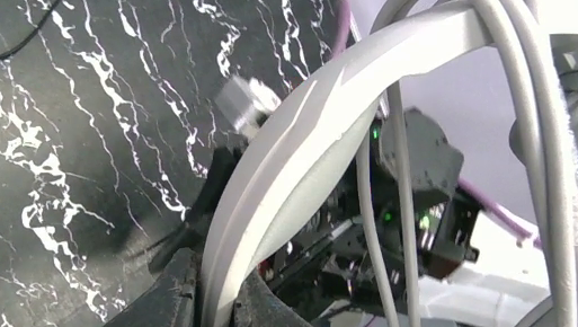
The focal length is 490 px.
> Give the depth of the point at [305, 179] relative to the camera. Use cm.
11.5 cm.
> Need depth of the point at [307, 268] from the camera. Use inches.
25.3 in.
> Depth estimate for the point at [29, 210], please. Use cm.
42.7 cm.
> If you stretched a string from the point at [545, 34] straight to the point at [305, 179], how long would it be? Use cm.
5.5 cm.
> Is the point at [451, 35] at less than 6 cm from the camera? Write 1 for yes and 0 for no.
0
